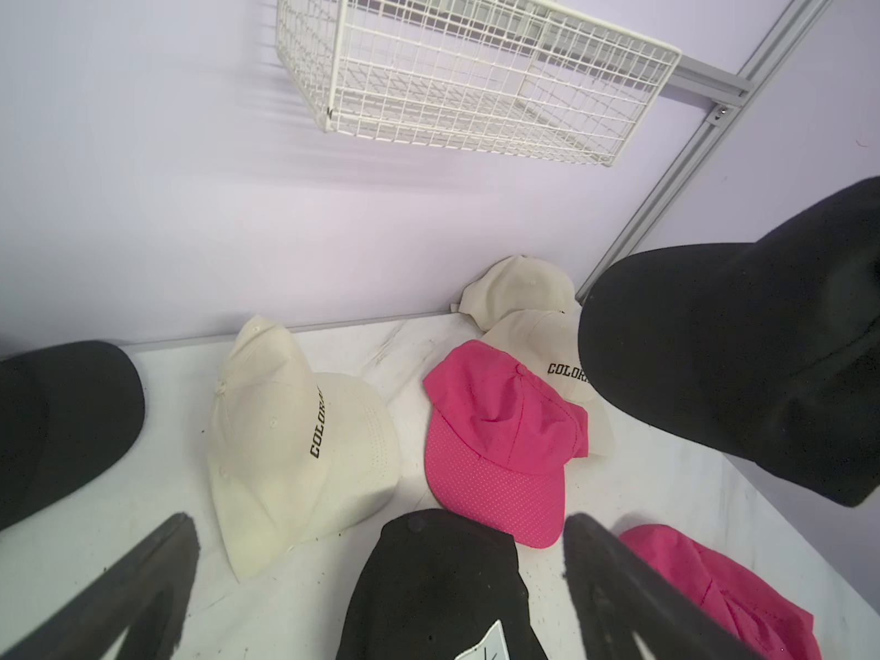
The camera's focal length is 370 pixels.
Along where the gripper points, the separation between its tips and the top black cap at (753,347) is 12.3 cm.
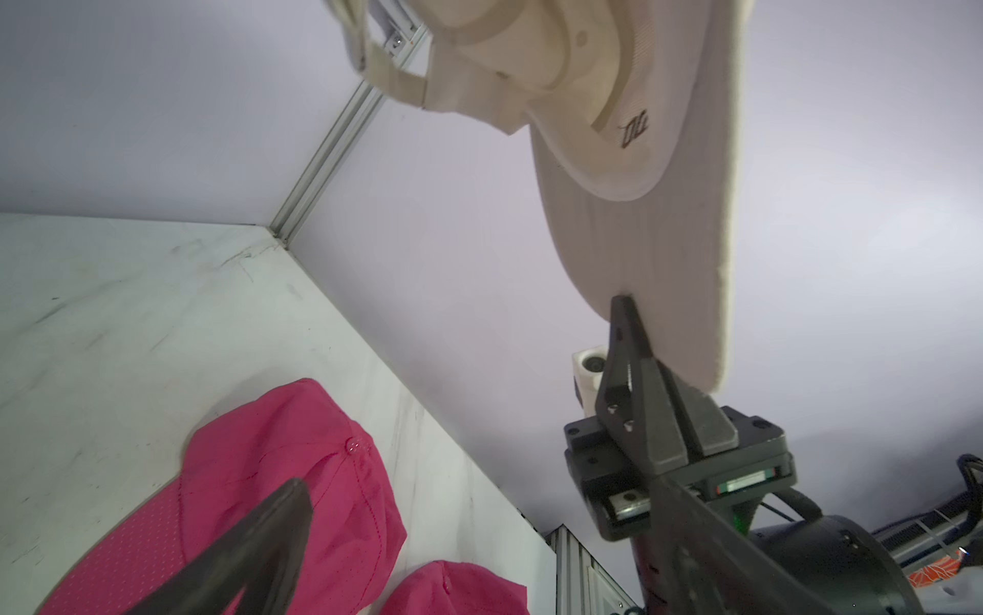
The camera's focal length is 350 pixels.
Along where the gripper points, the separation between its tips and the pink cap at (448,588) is 13.1 cm.
